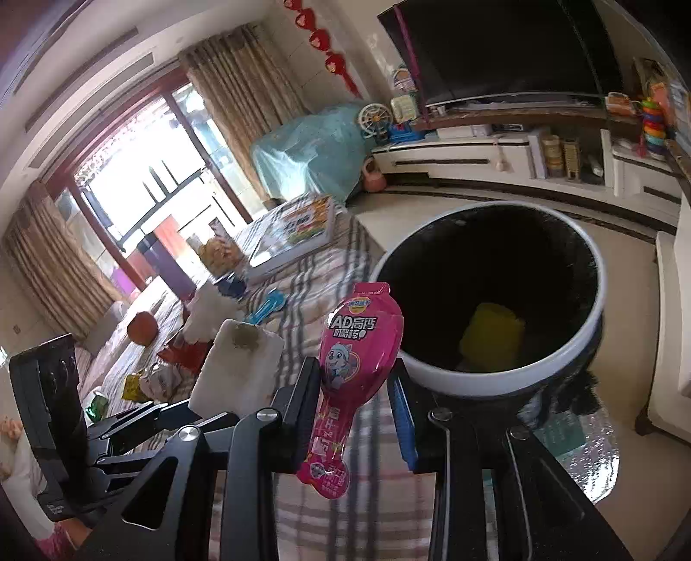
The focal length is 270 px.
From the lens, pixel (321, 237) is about 0.4 m away.
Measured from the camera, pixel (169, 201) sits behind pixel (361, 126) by 1.4 m.
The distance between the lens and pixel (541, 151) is 0.8 m.
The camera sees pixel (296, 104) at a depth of 2.2 m.
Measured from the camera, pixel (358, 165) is 1.7 m away.
